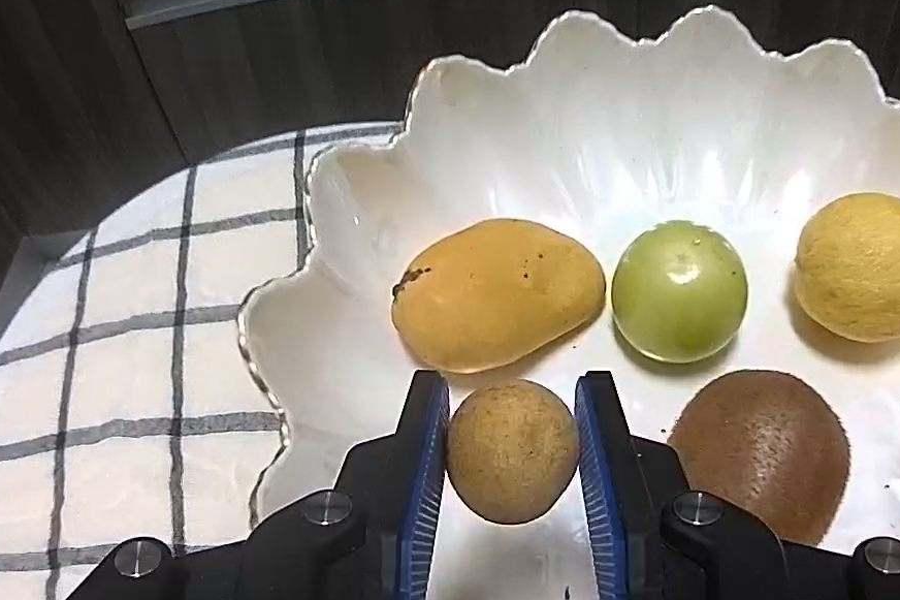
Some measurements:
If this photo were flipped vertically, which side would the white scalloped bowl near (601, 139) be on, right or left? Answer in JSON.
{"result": "right"}
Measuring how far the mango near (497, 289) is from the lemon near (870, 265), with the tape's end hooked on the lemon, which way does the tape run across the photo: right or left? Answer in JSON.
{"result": "left"}
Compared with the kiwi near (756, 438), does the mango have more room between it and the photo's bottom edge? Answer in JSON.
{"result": "yes"}
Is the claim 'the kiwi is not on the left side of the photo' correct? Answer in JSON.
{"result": "yes"}
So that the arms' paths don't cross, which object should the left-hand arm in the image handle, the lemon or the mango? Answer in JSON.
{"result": "the mango"}
